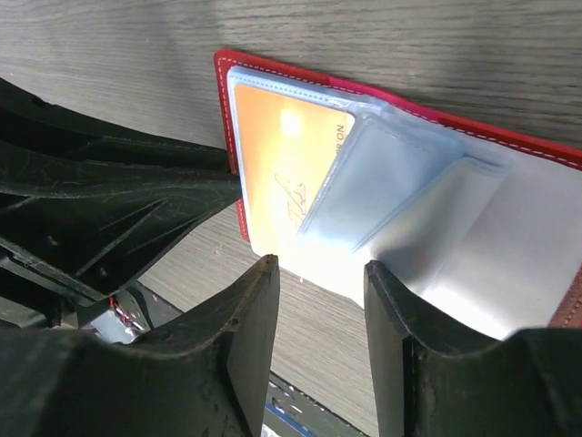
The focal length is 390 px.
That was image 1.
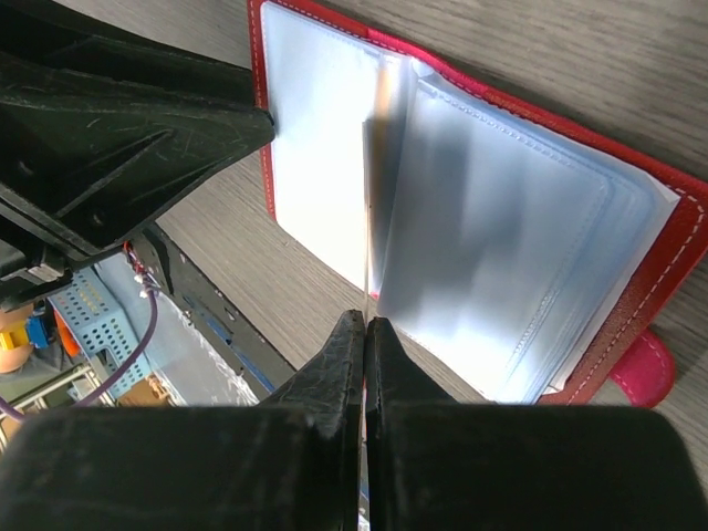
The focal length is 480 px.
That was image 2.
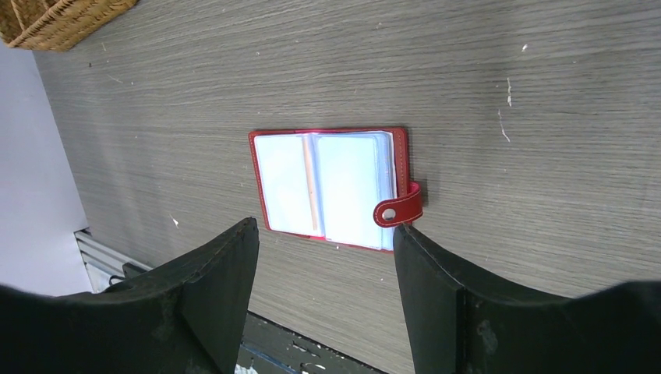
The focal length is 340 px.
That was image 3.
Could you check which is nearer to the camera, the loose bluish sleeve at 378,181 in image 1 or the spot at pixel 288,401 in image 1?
The loose bluish sleeve at 378,181 in image 1.
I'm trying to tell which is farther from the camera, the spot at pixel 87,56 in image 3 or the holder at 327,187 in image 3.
The spot at pixel 87,56 in image 3.
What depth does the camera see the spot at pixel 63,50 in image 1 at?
Approximately 10.8 inches.
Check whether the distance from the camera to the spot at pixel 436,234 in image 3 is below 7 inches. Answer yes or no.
No.
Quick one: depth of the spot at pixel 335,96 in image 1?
Approximately 5.2 inches.
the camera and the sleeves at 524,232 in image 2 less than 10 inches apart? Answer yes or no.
Yes.
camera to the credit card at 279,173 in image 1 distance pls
Approximately 6.5 inches.
